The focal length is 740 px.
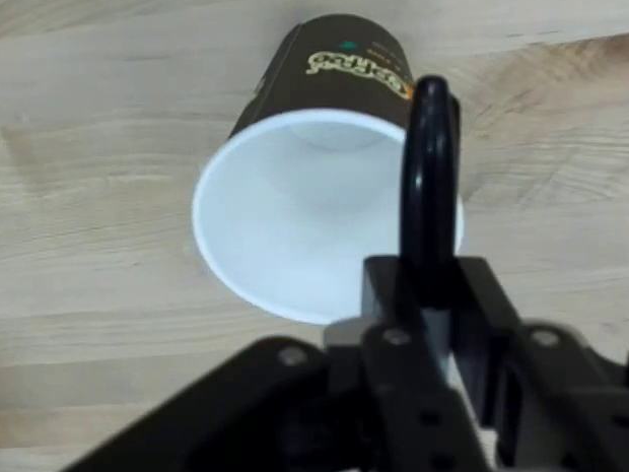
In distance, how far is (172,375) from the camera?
1.532 feet

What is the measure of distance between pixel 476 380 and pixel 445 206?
0.04m

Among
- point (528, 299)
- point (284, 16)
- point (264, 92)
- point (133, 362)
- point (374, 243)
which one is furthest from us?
point (133, 362)

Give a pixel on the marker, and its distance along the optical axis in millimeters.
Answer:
(429, 177), 159 millimeters

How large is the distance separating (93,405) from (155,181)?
0.652 ft

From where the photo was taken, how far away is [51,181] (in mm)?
375

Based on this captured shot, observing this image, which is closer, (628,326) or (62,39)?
(62,39)

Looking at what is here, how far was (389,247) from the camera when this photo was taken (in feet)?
0.93

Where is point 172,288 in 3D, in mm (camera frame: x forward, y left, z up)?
(417, 80, -30)

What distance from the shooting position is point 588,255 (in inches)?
14.95

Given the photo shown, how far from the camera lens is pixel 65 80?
33.8 centimetres

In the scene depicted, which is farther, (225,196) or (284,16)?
(284,16)

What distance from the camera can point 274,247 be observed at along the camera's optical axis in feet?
0.94

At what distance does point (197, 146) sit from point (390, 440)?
0.28 m

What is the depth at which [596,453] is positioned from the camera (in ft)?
0.31

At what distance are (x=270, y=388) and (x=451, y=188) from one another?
0.07 metres

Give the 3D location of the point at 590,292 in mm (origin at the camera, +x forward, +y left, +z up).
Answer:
(396, -145, -30)

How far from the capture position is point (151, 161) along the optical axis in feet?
1.19
